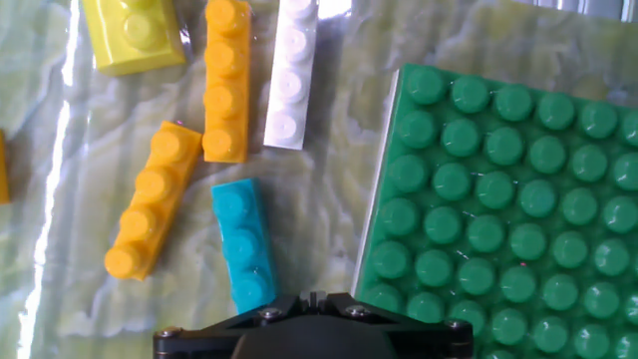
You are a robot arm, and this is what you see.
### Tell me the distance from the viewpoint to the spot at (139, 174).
375 mm.

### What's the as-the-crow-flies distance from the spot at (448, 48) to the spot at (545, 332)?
234 mm.

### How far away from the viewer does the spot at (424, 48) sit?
379 mm.

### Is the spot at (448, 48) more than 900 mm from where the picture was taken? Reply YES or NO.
NO.

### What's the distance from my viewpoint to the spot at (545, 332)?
329 mm.

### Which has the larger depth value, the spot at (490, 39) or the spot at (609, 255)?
The spot at (490, 39).

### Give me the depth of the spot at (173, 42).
345 mm.

